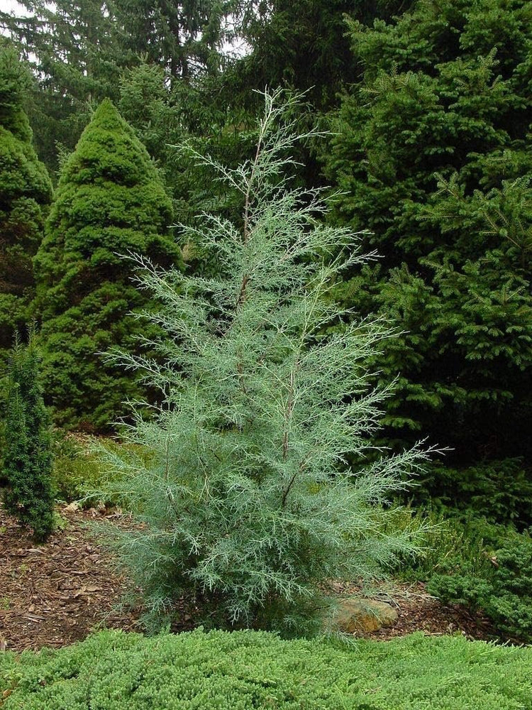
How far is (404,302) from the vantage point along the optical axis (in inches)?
192

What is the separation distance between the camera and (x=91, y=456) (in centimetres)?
575

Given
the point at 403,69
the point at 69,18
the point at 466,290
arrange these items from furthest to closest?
the point at 69,18, the point at 403,69, the point at 466,290

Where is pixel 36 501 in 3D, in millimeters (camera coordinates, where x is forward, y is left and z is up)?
(4129, 1584, -1011)

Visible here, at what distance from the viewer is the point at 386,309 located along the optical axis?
5047mm

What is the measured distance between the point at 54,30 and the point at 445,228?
72.6ft

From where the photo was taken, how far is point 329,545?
289cm

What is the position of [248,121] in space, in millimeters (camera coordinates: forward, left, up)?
(8547, 248, 3329)

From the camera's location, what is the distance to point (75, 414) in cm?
655

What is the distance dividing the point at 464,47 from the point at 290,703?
5.39 metres

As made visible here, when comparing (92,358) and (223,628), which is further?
(92,358)

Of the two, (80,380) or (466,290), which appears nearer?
(466,290)

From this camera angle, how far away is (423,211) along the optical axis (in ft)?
16.9

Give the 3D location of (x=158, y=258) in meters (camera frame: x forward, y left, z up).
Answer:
(7.27, 1.31, 1.18)

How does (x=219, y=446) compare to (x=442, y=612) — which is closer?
(x=219, y=446)

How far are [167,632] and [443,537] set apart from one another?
2697 mm

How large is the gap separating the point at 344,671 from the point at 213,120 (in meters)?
8.11

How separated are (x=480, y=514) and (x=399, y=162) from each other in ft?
10.6

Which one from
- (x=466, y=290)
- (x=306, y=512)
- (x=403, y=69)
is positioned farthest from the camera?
(x=403, y=69)

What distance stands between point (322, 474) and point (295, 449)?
0.21 metres

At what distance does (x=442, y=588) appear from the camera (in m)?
3.59

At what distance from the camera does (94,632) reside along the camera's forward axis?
291 cm

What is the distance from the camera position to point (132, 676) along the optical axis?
1967 mm
